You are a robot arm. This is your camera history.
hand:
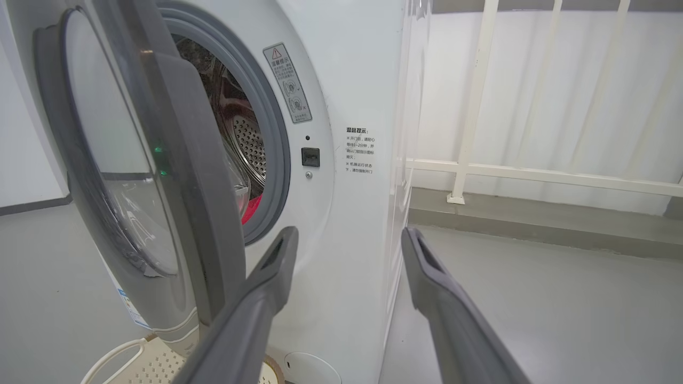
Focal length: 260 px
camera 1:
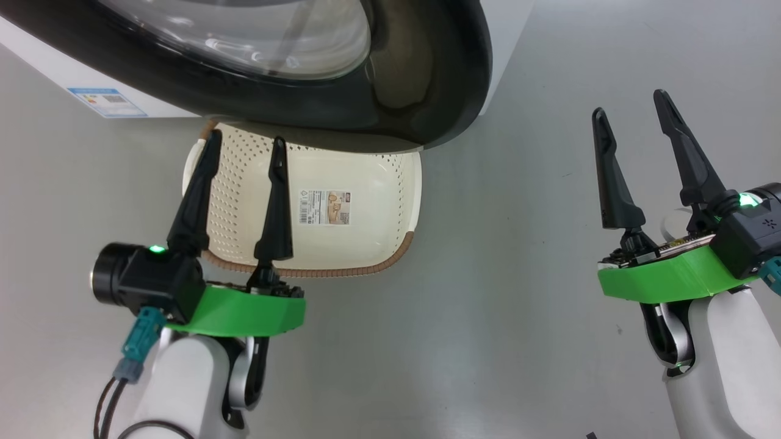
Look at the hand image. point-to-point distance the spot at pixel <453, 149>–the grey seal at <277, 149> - 36.7 in
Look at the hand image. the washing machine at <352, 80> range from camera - 9.4 in
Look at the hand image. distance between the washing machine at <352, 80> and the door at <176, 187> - 6.8 in
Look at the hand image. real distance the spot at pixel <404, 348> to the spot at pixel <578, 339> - 16.1 in
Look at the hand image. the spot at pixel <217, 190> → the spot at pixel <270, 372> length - 14.2 in
